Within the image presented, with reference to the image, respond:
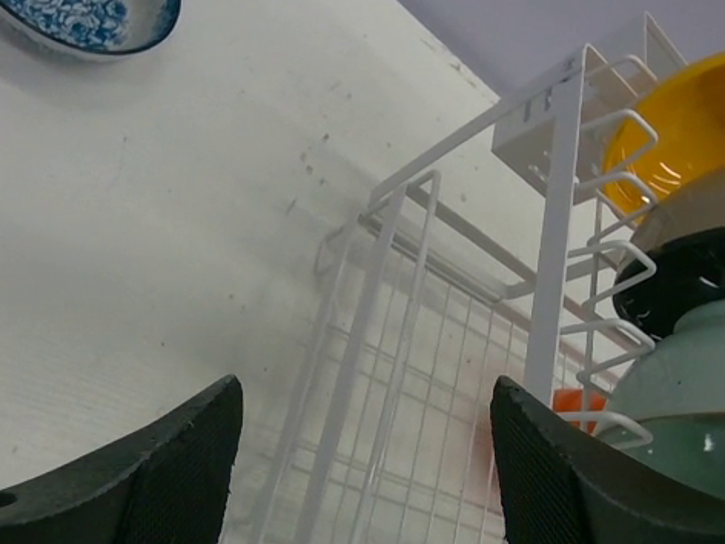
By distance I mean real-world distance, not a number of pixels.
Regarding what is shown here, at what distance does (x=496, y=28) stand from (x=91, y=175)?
1.439ft

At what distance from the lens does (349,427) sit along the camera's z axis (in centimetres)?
44.9

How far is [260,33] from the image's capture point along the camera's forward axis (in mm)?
504

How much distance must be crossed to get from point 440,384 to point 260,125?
10.25 inches

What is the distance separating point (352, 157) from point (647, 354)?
1.136ft

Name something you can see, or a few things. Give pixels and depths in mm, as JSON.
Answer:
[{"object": "table", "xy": [123, 249], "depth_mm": 388}, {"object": "dish rack", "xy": [553, 249], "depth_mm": 255}]

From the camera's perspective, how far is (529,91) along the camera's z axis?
0.330m

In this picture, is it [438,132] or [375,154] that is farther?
[438,132]

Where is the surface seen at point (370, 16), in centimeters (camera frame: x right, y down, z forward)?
(0.9, -24.5, 59.2)

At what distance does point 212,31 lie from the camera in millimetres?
477

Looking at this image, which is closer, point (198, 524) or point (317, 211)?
point (198, 524)

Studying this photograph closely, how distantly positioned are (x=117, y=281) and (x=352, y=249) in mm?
188

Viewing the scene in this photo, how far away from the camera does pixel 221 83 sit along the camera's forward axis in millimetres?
469

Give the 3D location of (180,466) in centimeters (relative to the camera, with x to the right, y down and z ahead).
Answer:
(-3.1, 3.3, 10.1)

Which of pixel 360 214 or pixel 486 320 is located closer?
pixel 360 214

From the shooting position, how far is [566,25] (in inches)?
24.03

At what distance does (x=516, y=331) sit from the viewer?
1.946 feet

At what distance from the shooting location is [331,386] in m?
0.451
